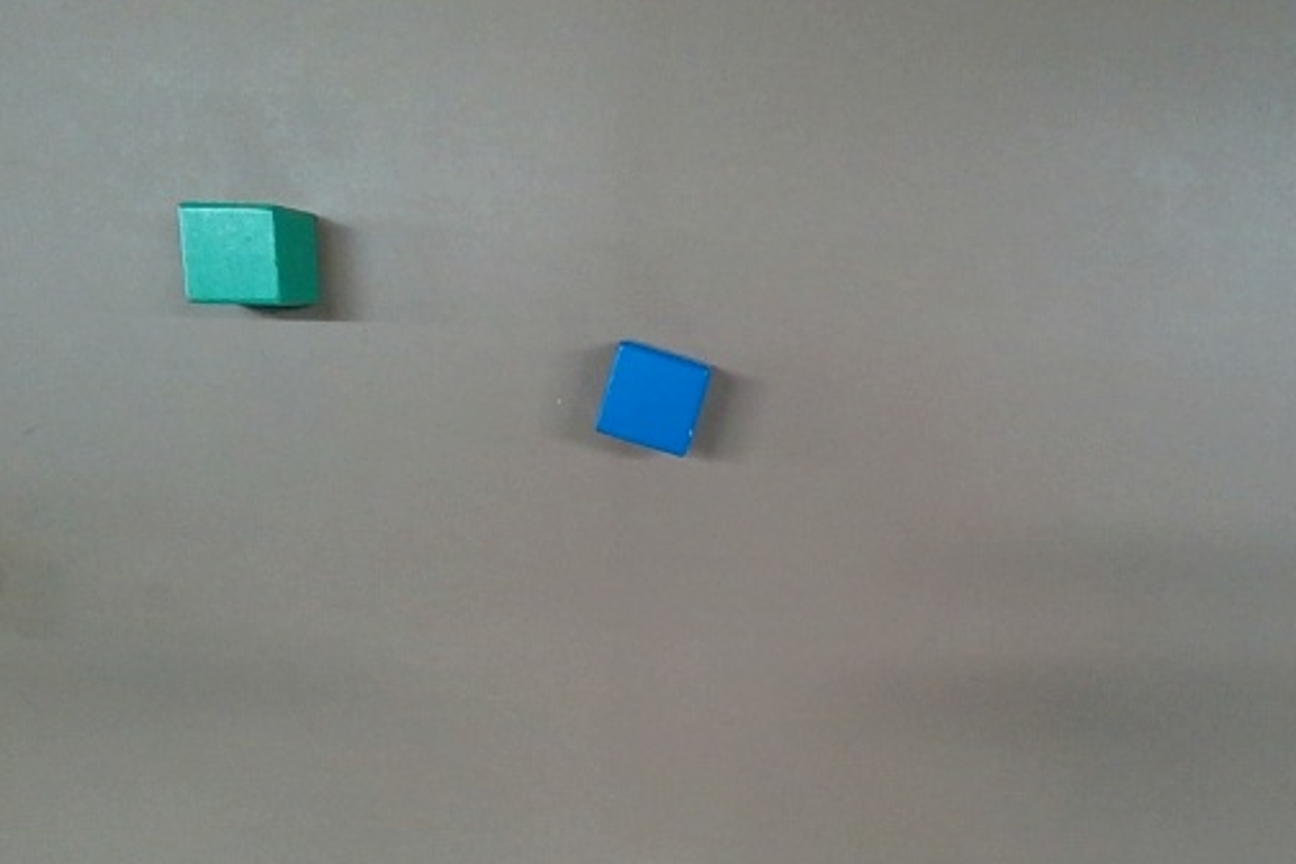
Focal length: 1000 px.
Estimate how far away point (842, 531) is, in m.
0.59
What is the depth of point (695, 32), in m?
0.53
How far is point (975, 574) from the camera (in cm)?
59.3
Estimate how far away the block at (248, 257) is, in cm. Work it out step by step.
True span ≈ 4.9 cm
Opposite edges: (248, 204), (248, 304)
Span in pixels = 304 − 204 = 100 px
Depth = focal length × true span / span in pixels = 1000 × 4.9 / 100 = 49.0 cm
